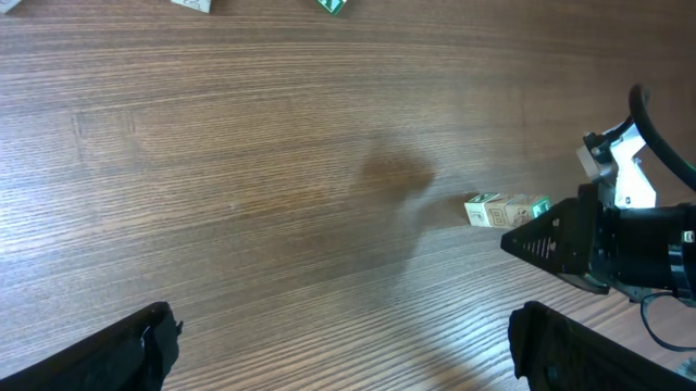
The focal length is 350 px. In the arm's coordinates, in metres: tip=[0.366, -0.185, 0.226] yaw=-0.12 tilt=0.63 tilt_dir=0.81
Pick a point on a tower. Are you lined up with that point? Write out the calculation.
Tower: at (506, 210)
Going straight down, the gripper lands at: (241, 240)
Offset right in the picture ≈ 0.257 m
Offset up in the picture ≈ 0.028 m
Picture right, in the arm's axes = (cos(yaw), sin(yaw)) = (cos(-0.12), sin(-0.12)) = (0.993, -0.120)
Picture up, in the arm's axes = (-sin(yaw), cos(yaw)) = (0.120, 0.993)
Move = offset right · picture right + offset up · picture up = 0.257 · (0.993, -0.120) + 0.028 · (0.120, 0.993) = (0.259, -0.003) m
New position = tip + move = (0.366, -0.185) + (0.259, -0.003) = (0.625, -0.188) m
Distance to move = √(0.259² + (-0.003)²) = 0.259 m
Lined up (within 0.02 m)? 0.259 ≥ 0.02, so no
